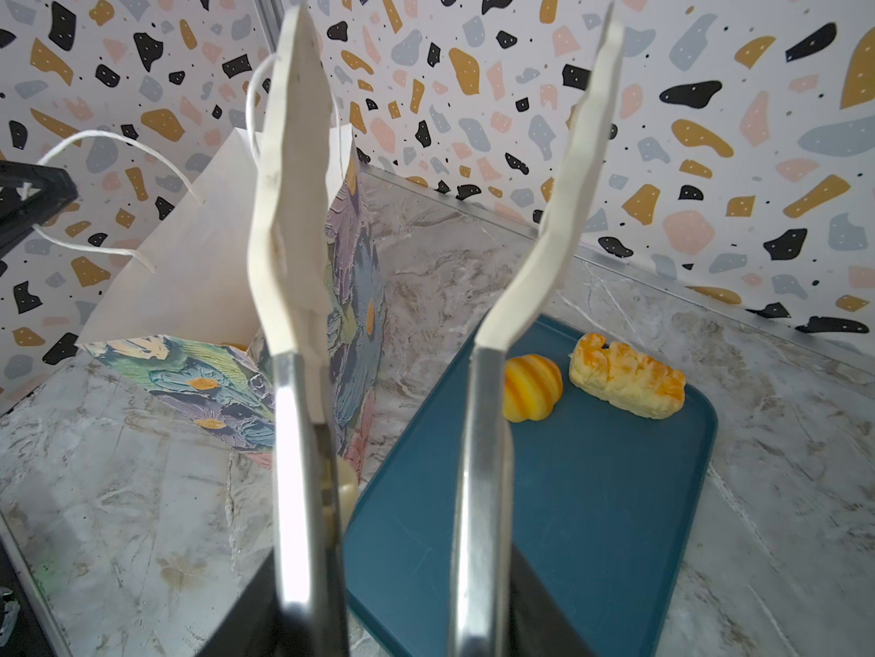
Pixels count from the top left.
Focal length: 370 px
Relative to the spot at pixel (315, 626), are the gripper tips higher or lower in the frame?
Higher.

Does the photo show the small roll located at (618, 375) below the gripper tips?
No.

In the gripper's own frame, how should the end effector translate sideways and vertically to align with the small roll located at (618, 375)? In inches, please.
Right 9.4 in / down 5.2 in.

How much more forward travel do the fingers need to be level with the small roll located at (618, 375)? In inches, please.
Around 10.6 in.

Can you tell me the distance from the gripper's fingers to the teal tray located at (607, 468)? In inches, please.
Around 14.8 in.

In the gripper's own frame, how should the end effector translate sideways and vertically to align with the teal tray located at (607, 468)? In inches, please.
Right 8.7 in / down 8.2 in.

